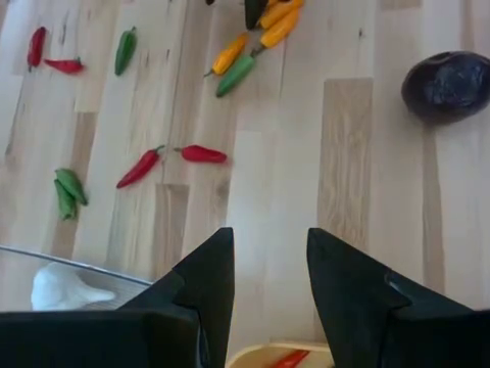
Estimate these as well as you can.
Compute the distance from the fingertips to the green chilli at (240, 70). Approx. 27.7 cm.
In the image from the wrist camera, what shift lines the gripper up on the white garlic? Left by 17.9 cm / down by 14.2 cm.
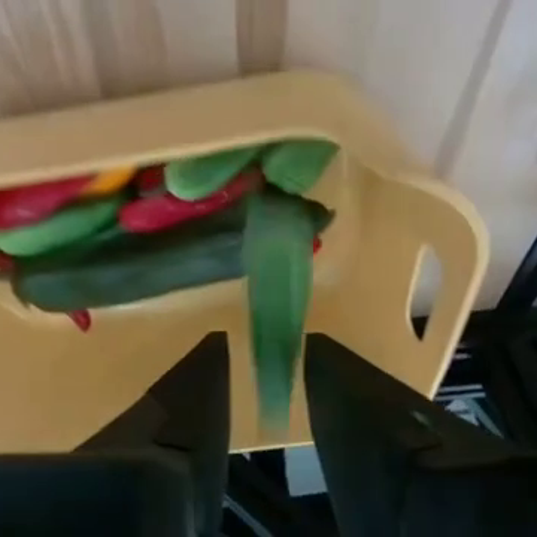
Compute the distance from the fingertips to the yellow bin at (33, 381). Approx. 17.1 cm.
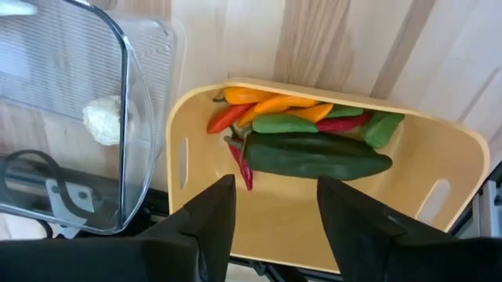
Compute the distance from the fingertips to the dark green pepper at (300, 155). Approx. 11.1 cm.
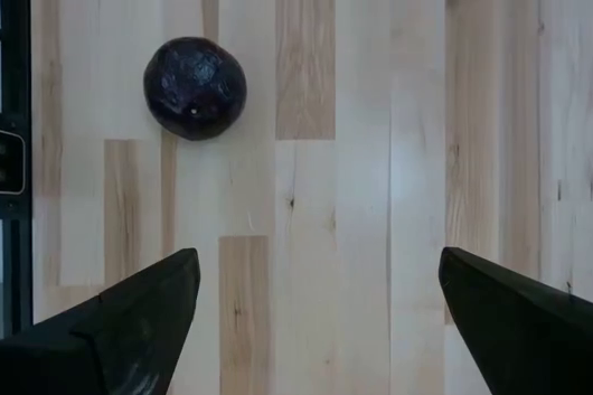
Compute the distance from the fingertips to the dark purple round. Approx. 16.3 cm.
